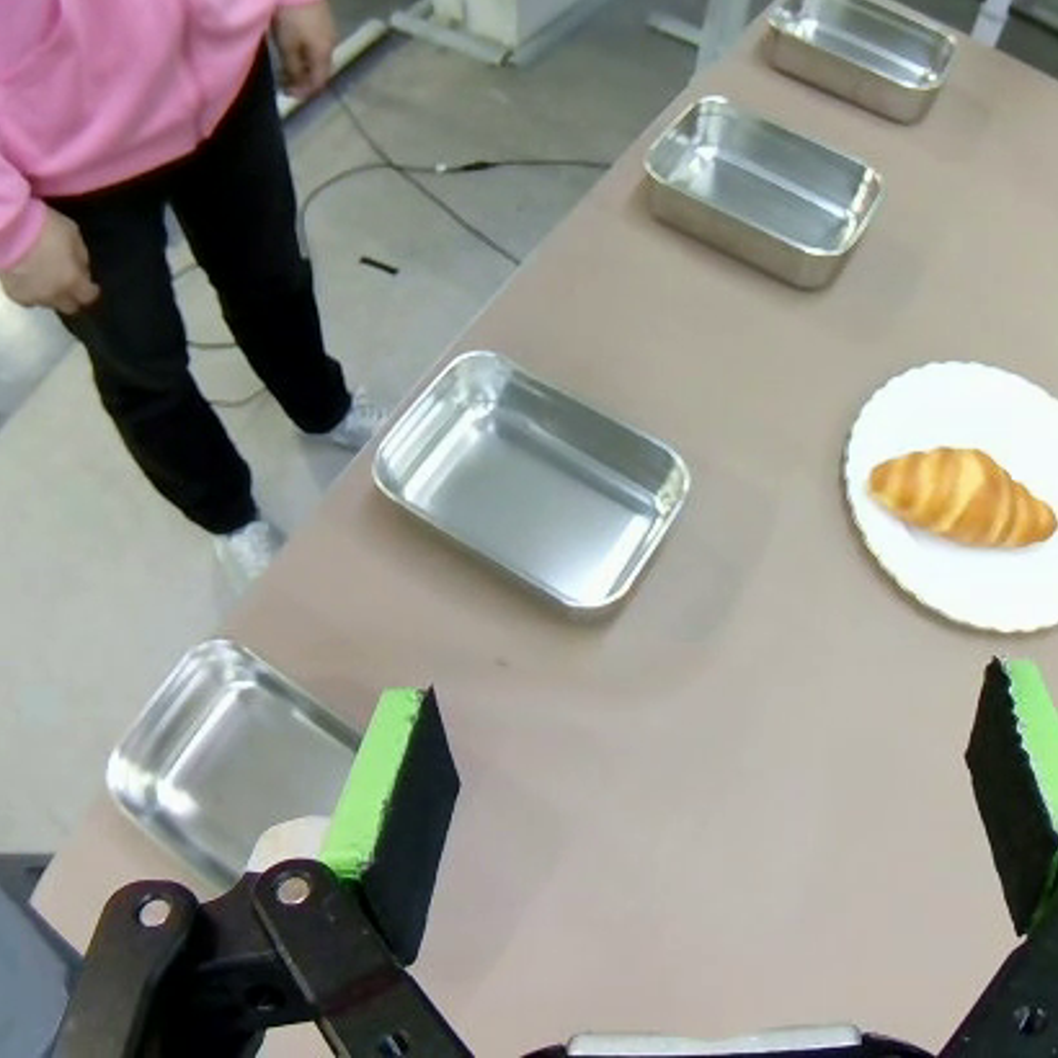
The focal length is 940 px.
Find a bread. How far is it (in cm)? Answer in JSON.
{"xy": [963, 496], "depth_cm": 62.2}
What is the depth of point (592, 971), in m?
0.487
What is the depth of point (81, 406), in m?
1.645
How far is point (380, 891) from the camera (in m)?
0.103
